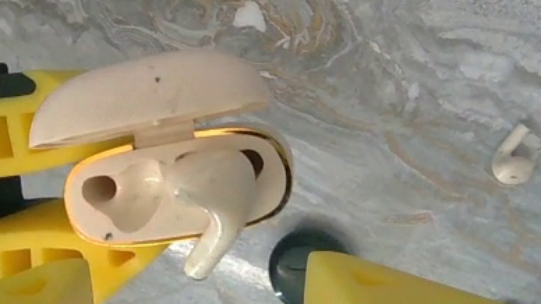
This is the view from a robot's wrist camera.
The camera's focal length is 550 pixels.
In a Cartesian frame with y pointing up over the image, would subtracting the y of the lid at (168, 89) from the y of the small cream earbud at (512, 169) give a positive or negative number?
negative
A shout from the camera bounces off each object. Which of the small cream earbud at (512, 169) or the lid sends its echo back slower?
the small cream earbud
If you ran a tape measure from the lens to each object, which of the small cream earbud at (512, 169) or the lid would give the smaller reading?
the lid
If someone named the wrong side of the lid for the small cream earbud at (512, 169) from the camera's view, which side would the error say: right or left?
left
Suppose a hand passes sideways just in front of the lens, blocking the small cream earbud at (512, 169) earlier than the lid. From which side, right or left, did it enter?
right
